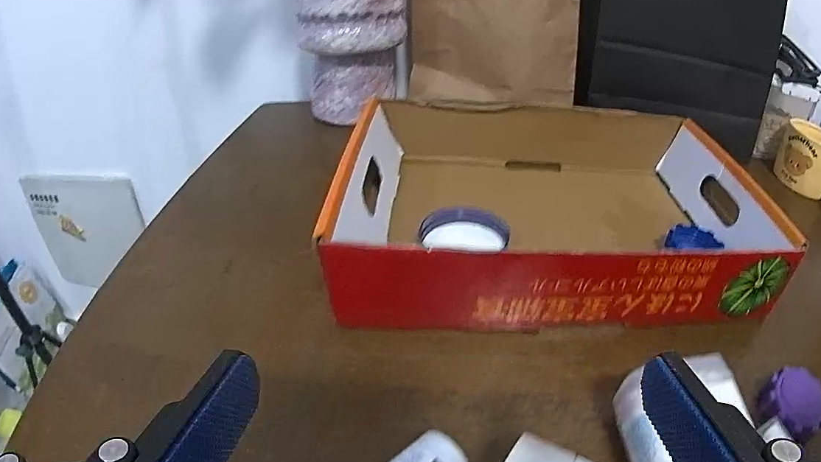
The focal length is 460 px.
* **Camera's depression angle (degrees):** 36
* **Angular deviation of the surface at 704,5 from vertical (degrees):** 3
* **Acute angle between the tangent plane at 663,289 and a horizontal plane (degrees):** 86
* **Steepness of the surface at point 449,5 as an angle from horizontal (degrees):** 83
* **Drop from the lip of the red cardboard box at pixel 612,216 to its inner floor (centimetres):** 6.8
